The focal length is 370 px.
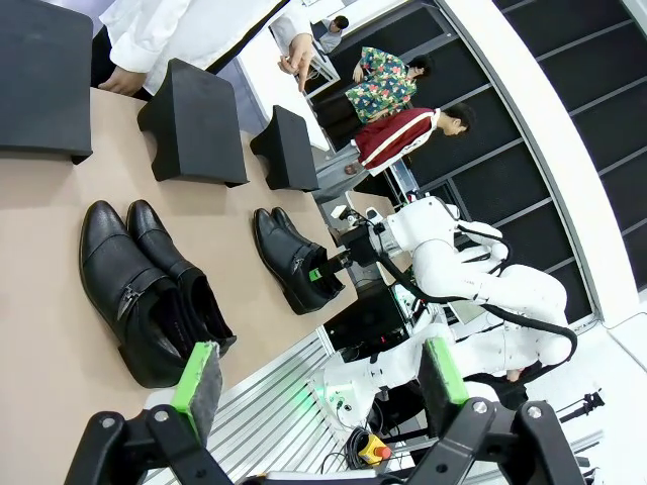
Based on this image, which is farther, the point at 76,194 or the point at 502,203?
the point at 502,203

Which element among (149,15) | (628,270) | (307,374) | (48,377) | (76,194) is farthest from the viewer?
(628,270)

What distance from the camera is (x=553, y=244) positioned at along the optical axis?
13.992ft

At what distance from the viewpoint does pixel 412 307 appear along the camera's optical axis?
7.158 feet

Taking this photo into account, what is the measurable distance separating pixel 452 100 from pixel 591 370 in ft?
12.348

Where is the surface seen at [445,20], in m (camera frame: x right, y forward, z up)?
(1.633, 4.062, 3.045)

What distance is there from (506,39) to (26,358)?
17.075ft

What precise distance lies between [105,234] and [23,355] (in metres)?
0.196

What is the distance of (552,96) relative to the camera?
3.743 meters

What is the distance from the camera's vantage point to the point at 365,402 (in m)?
1.013

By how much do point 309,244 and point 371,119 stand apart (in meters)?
2.511

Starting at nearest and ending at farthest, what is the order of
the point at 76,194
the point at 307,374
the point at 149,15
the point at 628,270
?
the point at 76,194
the point at 149,15
the point at 307,374
the point at 628,270

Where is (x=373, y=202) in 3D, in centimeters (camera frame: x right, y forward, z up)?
(34.4, 248.4, 31.2)

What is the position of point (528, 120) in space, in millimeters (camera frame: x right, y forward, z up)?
(2592, 3948, 1612)

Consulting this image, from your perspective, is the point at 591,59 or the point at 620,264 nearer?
the point at 591,59

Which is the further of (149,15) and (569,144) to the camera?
(569,144)

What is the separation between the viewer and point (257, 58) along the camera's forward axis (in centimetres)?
141.0

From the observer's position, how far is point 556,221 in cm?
419.7

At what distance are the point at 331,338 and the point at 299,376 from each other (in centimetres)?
140.0

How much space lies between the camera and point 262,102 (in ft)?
4.120

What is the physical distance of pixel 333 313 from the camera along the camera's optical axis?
1018 millimetres

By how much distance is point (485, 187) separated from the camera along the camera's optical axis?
449.3cm

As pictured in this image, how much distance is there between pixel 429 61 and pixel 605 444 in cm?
359.8
